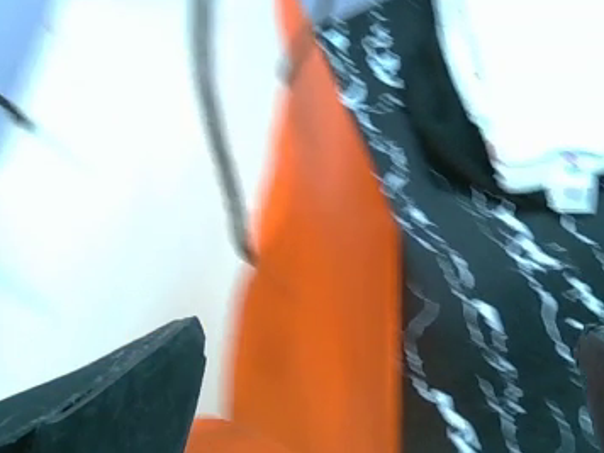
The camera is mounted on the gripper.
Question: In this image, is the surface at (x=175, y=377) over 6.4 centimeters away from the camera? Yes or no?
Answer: Yes

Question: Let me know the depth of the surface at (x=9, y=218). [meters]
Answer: 0.292 meters

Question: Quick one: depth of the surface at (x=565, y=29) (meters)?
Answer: 0.516 meters

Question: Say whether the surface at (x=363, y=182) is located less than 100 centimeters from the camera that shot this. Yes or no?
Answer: Yes

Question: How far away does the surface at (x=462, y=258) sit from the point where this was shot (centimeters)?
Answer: 49.5 centimeters

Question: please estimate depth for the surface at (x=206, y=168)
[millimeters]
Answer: 256 millimeters

